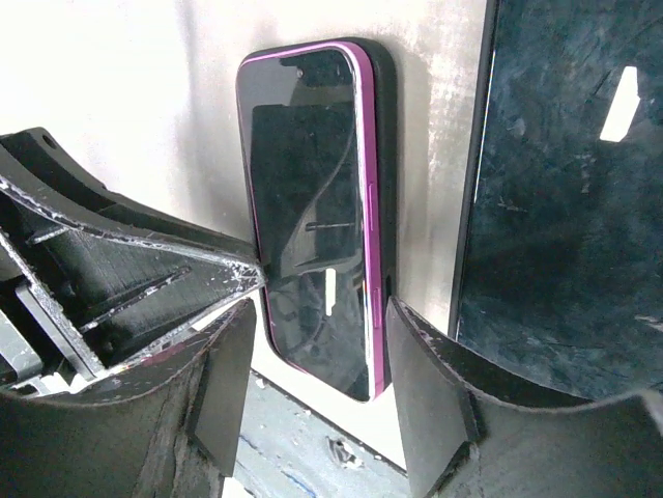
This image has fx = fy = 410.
How far is the phone at <316, 103> from the end effector fingertips?
7.4 cm.
